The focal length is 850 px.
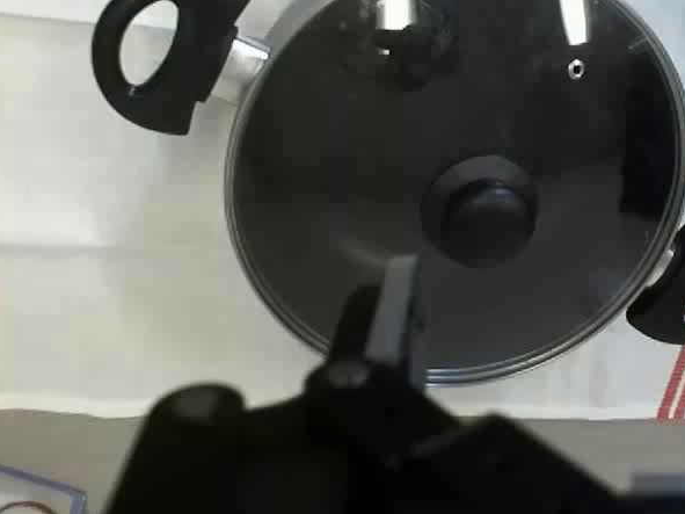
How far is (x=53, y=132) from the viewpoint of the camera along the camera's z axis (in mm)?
539

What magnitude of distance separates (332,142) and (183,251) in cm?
17.9

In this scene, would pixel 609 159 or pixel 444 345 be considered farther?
pixel 444 345

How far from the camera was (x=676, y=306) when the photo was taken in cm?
48.7

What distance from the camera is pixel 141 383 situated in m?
0.623

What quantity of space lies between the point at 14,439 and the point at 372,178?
34.5 centimetres

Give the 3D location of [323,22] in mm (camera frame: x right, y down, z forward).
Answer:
(-9, -113, 410)

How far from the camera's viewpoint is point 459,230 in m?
0.437

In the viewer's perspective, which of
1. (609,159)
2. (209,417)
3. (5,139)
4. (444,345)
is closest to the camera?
(209,417)

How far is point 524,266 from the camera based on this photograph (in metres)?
0.468

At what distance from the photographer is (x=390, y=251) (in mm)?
462

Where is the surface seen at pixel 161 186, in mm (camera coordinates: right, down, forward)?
(-110, -45, 556)

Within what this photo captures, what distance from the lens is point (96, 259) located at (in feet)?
1.897

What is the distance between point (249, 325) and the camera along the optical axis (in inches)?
23.81

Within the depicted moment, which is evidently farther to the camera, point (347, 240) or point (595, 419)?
point (595, 419)

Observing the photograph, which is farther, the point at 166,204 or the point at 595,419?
the point at 595,419

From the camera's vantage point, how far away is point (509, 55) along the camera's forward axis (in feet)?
1.365

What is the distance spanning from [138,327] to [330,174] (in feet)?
0.727

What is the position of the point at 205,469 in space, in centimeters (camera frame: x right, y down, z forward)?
(-1.5, 2.4, 10.2)

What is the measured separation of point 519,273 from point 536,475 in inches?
15.34

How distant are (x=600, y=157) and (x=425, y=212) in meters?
0.099

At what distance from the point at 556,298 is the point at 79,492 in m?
0.376

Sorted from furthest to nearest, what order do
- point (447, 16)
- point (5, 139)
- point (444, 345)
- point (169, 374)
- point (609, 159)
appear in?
1. point (169, 374)
2. point (5, 139)
3. point (444, 345)
4. point (609, 159)
5. point (447, 16)
